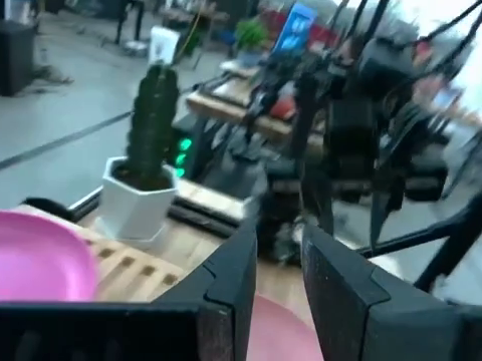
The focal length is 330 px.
To grab the pink plate at pixel 8,257, do I steer left or right? Tell me briefly. The pink plate at pixel 8,257? left.
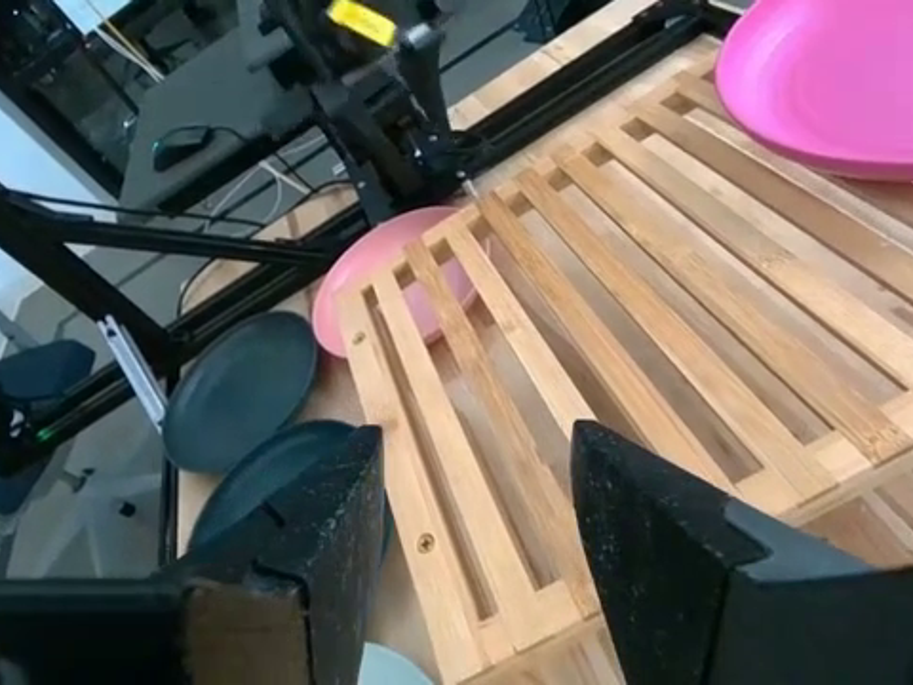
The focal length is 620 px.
To grab the pink plate at pixel 868,84, do I steer left or right? Tell me briefly. The pink plate at pixel 868,84? right.
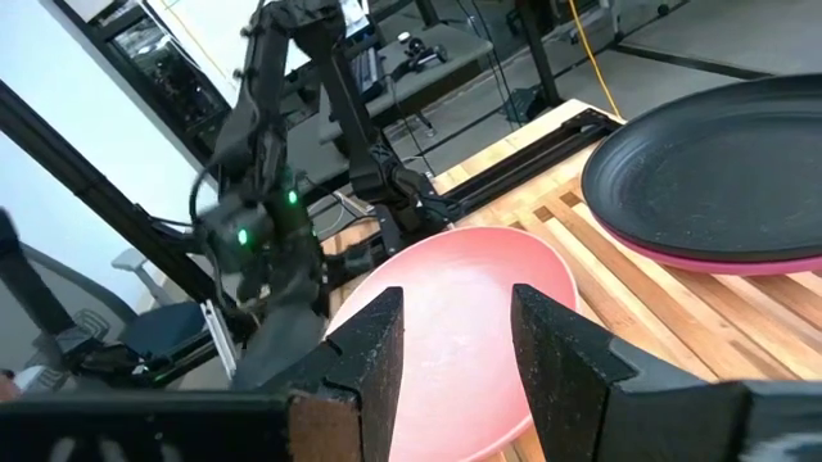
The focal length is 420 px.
To grab the pink plate at pixel 464,416, do I steer left or right? Tell me briefly. The pink plate at pixel 464,416? right.
